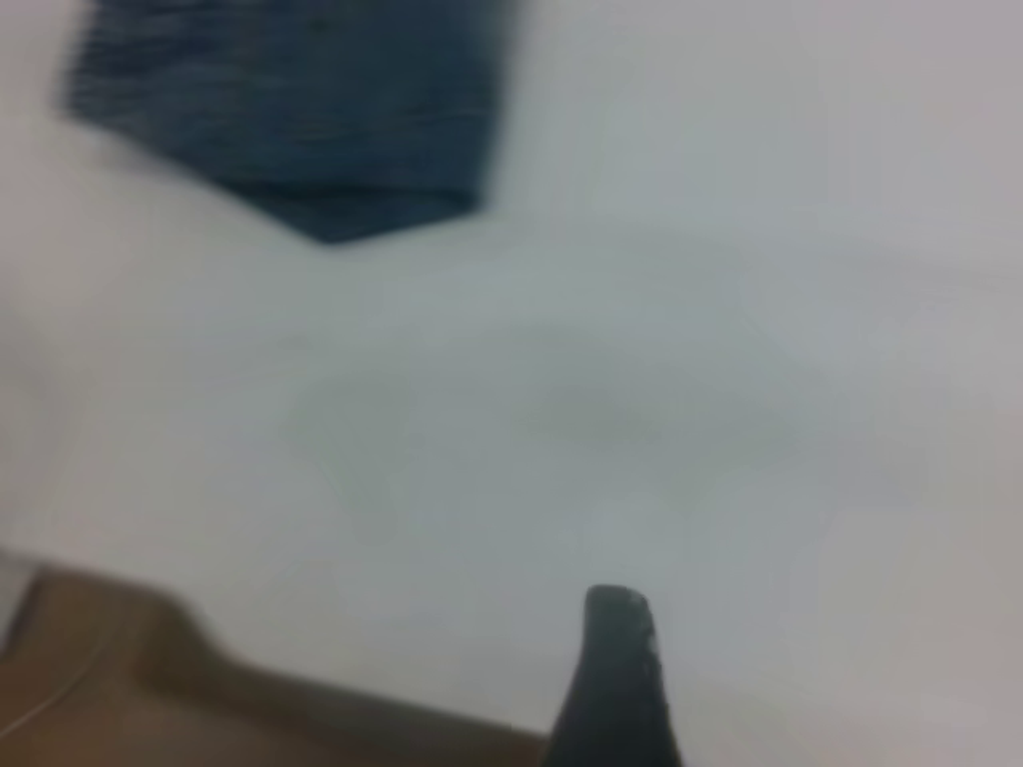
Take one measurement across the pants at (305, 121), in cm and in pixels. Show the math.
True size ~ 26.5 cm
Edge pixels: (88, 121), (496, 121)
Size in pixels = 496 - 88 = 408 px
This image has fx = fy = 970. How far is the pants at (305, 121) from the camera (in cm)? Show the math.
Depth = focal length * true size / size in pixels = 970 * 26.5 / 408 = 63.0 cm
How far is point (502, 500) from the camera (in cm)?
51.4
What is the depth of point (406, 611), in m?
0.497
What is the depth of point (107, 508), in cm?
53.5
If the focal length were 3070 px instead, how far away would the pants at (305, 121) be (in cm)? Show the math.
Depth = focal length * true size / size in pixels = 3070 * 26.5 / 408 = 199.4 cm
